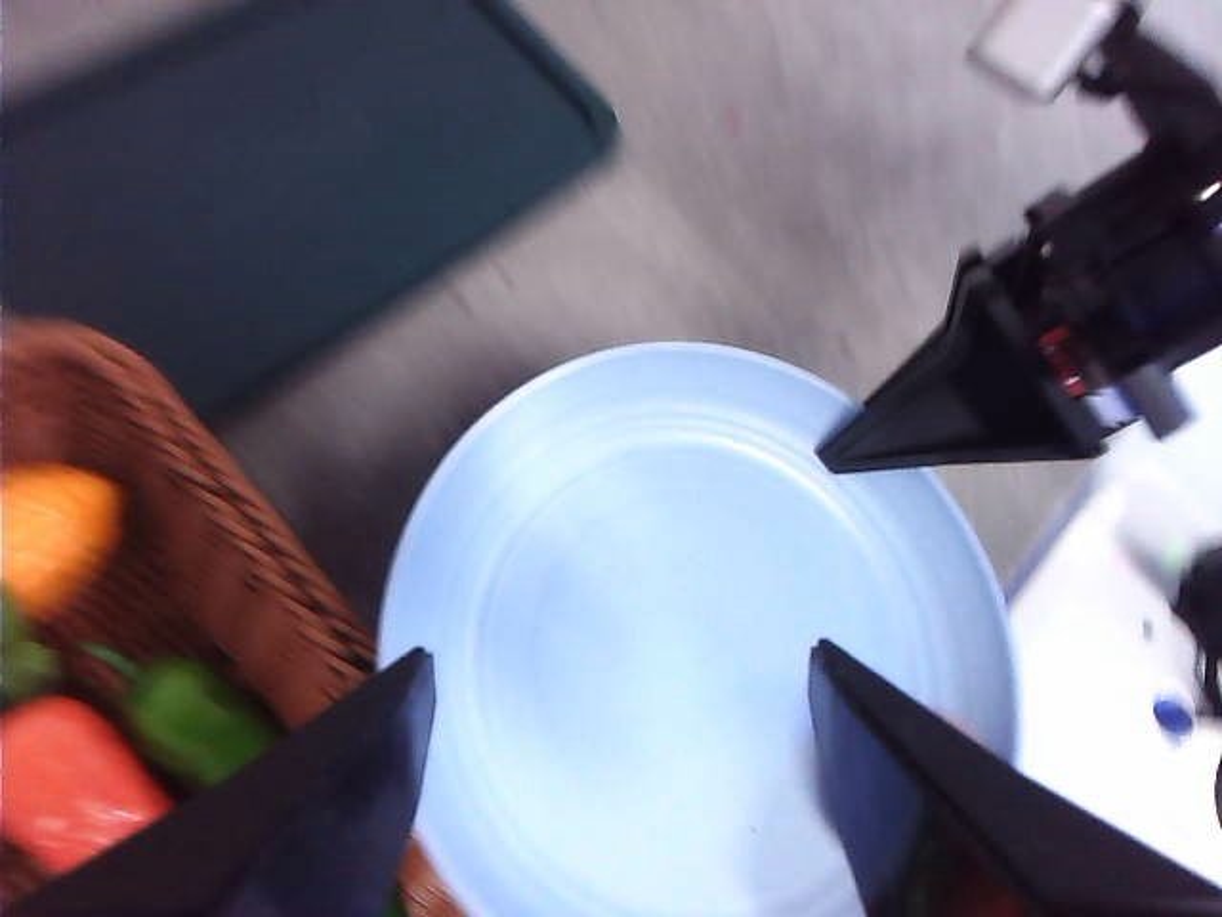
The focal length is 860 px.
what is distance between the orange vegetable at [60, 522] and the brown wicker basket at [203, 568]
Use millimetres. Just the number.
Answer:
43
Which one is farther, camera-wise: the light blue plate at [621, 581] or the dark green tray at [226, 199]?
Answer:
dark green tray
